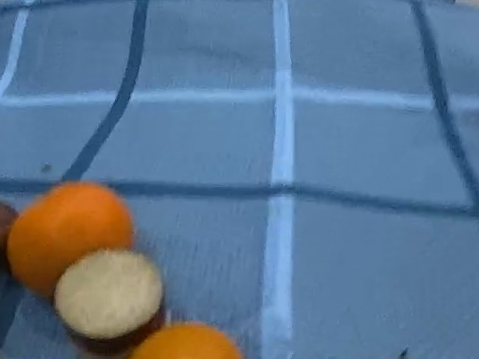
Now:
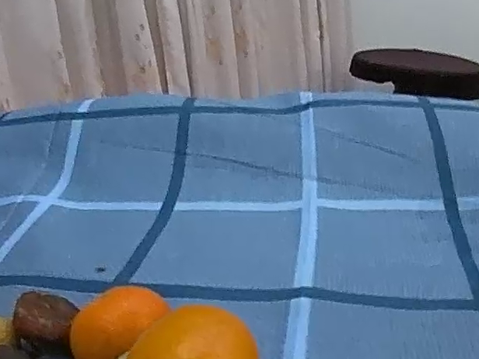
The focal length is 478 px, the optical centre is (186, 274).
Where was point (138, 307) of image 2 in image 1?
[87, 208]
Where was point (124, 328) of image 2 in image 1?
[70, 234]
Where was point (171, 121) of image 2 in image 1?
[127, 8]
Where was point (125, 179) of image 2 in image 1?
[75, 71]
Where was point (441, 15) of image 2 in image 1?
out of view
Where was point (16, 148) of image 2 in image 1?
out of view
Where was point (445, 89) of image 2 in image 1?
hidden
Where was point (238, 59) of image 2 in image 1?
out of view
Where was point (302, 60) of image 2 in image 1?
out of view
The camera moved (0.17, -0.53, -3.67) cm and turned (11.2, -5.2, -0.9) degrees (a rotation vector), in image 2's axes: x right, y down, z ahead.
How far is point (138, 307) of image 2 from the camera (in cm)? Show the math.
Same point in image 1: (87, 208)
Lens distortion: small
Without the rotation = (87, 208) rotated by (-11.2, 5.2, 0.9) degrees = (133, 301)
Shift in y = 301 - 307 = -6 px, too small to triangulate
Depth ≈ 20.0 cm
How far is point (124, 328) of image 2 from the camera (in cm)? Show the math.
Same point in image 1: (70, 234)
Lens distortion: small
Without the rotation = (70, 234) rotated by (-11.2, 5.2, 0.9) degrees = (115, 326)
Shift in x = 115 - 124 = -9 px, too small to triangulate
Depth ≈ 19.6 cm
